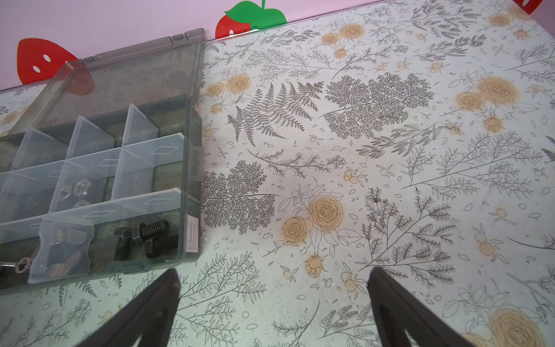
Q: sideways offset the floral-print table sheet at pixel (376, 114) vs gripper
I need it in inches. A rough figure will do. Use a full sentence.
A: The lateral offset of the floral-print table sheet at pixel (376, 114) from the gripper fingertips is 6 in to the right.
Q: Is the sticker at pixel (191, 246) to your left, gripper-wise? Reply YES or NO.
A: YES.
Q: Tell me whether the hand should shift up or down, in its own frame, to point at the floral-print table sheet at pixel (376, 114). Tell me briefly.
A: You'd move up.
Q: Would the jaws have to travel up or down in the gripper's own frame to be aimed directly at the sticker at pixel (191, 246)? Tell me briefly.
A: The gripper should go down.
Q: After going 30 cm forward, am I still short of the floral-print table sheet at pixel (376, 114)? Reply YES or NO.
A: NO.
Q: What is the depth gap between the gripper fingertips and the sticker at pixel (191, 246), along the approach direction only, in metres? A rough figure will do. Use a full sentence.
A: Along the gripper's pointing direction, the sticker at pixel (191, 246) lies ahead of the fingertips by 0.09 m.
